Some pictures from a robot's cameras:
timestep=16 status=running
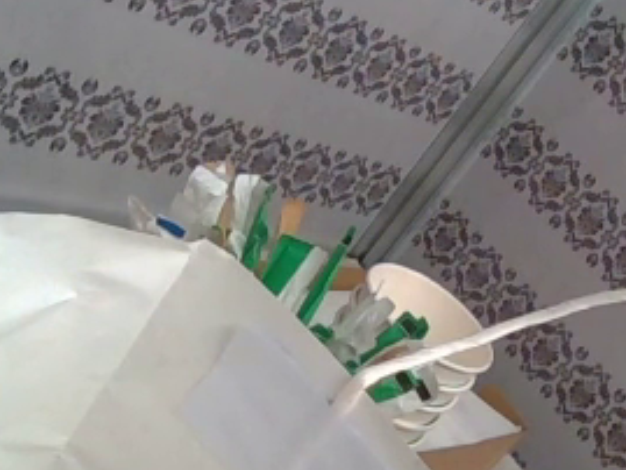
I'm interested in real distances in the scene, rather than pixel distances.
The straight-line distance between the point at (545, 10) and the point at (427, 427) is 57 cm.
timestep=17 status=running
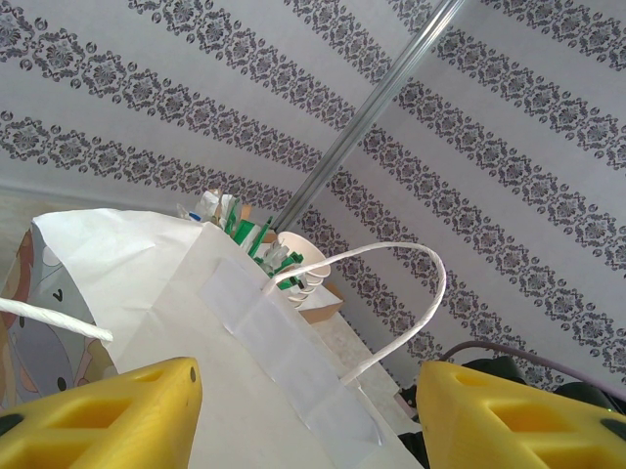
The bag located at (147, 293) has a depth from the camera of 28 cm.
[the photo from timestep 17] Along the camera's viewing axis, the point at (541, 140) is 74 cm out.
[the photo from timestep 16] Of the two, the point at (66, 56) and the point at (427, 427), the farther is the point at (66, 56).
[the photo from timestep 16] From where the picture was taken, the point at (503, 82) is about 98 cm away.
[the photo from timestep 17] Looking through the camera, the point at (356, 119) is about 96 cm away.
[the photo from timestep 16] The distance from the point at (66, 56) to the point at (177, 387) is 49 cm.
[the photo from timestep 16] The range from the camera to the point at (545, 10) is 95 cm.
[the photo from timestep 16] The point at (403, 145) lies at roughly 100 cm from the camera.
